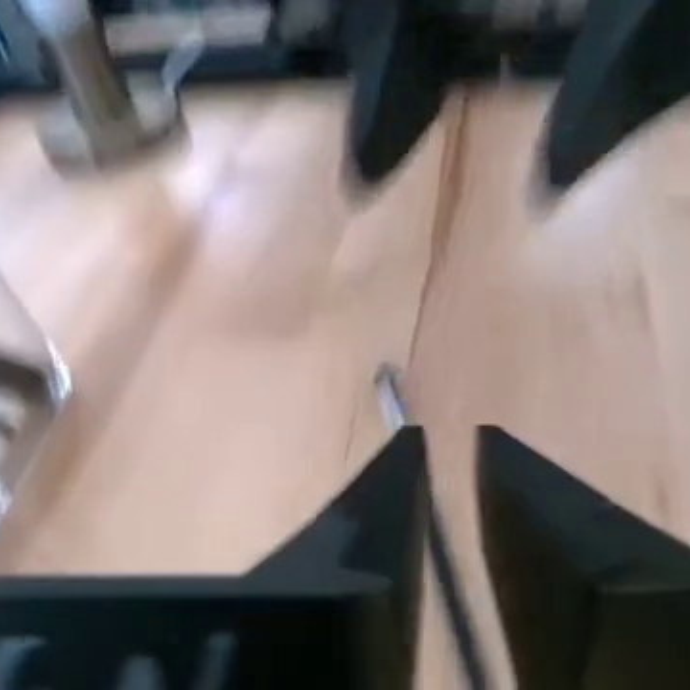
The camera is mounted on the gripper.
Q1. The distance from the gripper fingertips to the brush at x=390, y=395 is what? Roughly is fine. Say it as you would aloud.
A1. twelve centimetres

